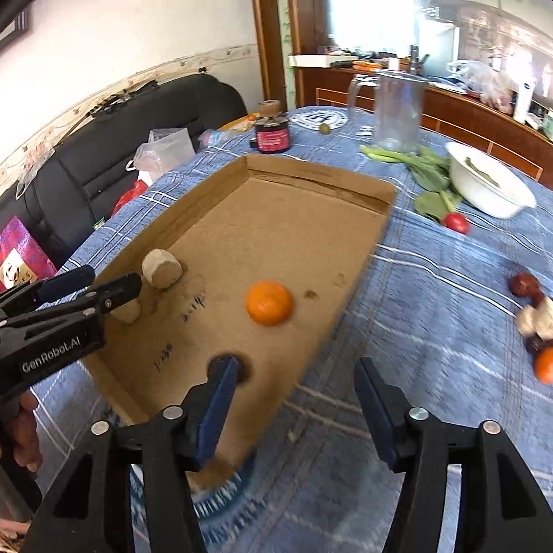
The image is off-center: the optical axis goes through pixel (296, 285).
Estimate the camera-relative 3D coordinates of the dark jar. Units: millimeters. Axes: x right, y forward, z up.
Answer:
(-33, 360, 251)
